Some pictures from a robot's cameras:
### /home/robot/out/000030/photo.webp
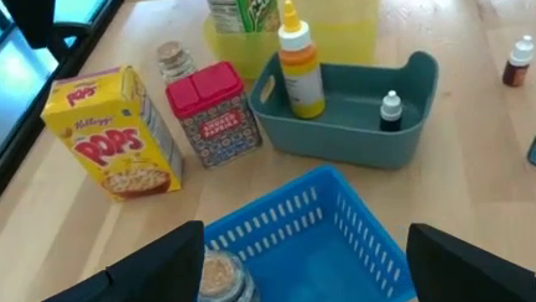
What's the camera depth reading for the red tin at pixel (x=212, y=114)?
Maybe 355 mm.

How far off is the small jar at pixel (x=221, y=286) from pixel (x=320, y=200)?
Best guess: 104 mm.

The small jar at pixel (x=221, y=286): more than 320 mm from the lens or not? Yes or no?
no

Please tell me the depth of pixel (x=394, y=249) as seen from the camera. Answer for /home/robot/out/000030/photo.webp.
Close to 243 mm.

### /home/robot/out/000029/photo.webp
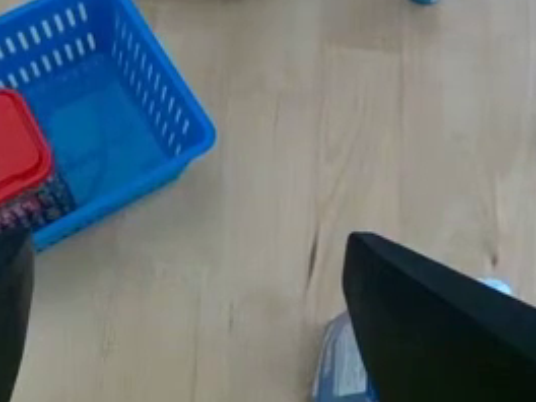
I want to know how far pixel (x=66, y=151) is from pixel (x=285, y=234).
My estimate is 124 mm.

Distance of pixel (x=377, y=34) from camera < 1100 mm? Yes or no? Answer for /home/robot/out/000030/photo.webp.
yes

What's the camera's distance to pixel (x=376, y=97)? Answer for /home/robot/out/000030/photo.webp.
Maybe 405 mm.

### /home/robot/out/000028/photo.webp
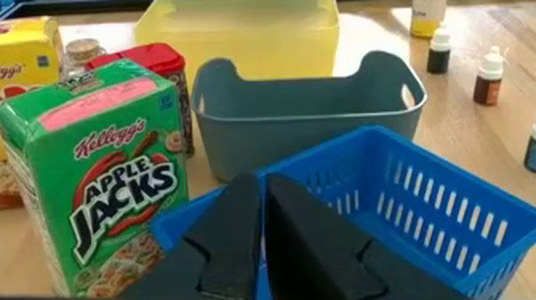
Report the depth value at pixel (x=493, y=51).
441 mm or so.

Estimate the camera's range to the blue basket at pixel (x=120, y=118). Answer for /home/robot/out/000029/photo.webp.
I'd estimate 352 mm.

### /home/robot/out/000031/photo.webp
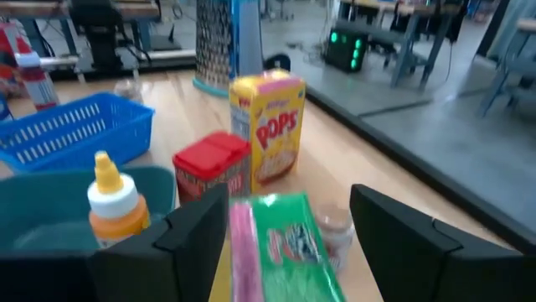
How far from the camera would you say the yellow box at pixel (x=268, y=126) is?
Close to 285 mm.

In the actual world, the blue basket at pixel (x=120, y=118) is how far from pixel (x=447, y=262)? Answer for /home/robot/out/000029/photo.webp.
About 182 mm.

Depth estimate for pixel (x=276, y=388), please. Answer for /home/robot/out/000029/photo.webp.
Around 324 mm.

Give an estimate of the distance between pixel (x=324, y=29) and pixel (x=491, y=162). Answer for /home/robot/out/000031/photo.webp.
Just about 3845 mm.

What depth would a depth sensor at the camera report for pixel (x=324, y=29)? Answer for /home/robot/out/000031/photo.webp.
About 4968 mm from the camera.

